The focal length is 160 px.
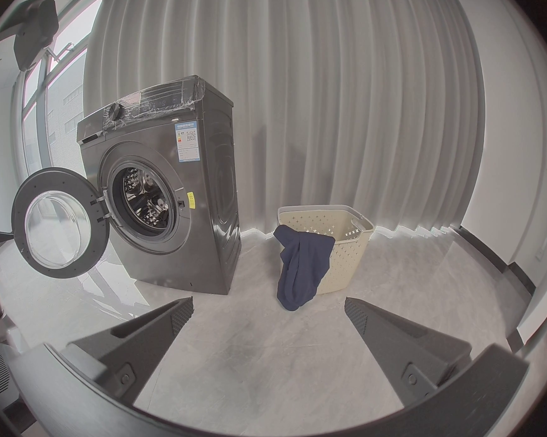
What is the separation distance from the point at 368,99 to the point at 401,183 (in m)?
0.651

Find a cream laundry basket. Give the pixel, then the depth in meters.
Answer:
(340,227), 0.830 meters

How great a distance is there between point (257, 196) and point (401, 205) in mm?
1111

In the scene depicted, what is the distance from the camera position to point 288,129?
2.997ft

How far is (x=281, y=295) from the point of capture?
60.6 centimetres

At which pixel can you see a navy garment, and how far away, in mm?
[302, 261], 524 mm

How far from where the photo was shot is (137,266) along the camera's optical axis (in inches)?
24.94

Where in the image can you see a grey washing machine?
(214, 165)

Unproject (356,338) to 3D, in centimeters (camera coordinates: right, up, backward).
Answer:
(33.3, -47.6, -52.0)

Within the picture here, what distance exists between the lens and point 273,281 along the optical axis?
0.804 metres

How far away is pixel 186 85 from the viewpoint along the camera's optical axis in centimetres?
31.2

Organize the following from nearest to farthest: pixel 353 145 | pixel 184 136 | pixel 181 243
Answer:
pixel 184 136, pixel 181 243, pixel 353 145

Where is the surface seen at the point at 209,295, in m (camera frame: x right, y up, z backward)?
(-0.300, -0.369, -0.701)

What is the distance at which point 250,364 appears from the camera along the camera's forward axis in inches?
17.52

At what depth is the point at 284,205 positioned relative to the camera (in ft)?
3.791

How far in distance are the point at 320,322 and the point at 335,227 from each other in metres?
0.470

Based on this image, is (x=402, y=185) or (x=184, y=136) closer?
(x=184, y=136)

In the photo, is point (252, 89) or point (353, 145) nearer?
point (252, 89)

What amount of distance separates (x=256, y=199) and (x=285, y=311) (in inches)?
28.13

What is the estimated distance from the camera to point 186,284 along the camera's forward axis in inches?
26.09
